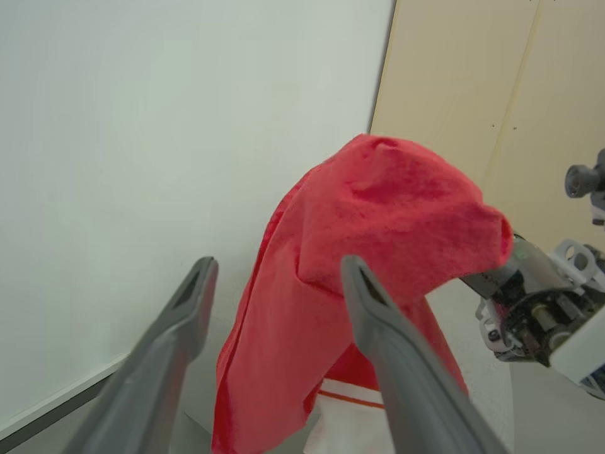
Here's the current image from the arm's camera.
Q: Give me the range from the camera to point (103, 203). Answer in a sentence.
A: In camera coordinates, point (103, 203) has a depth of 23.0 inches.
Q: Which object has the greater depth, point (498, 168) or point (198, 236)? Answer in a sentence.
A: In this photo, of point (498, 168) and point (198, 236), the more distant one is point (498, 168).
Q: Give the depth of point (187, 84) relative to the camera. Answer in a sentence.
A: From the lens, point (187, 84) is about 27.5 inches away.
